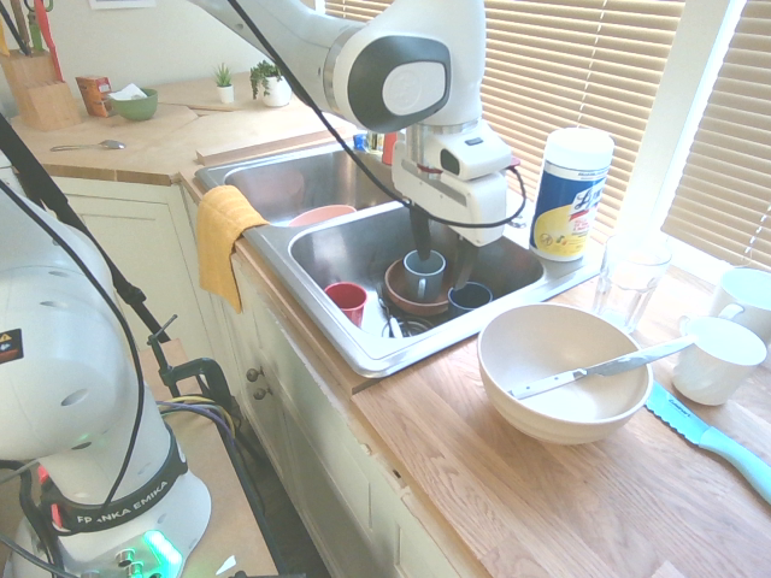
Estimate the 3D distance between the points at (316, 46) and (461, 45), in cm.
14.4
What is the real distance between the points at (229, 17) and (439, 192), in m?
0.283
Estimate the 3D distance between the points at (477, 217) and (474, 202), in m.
0.017
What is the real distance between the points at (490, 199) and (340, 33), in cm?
22.4
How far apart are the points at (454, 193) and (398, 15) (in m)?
0.194
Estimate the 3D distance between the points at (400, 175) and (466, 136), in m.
0.149
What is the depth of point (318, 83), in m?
0.475
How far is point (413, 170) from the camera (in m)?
0.617
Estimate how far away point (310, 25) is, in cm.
48.4
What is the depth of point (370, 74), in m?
0.419
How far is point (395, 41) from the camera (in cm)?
42.0
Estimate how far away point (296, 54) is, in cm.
48.9
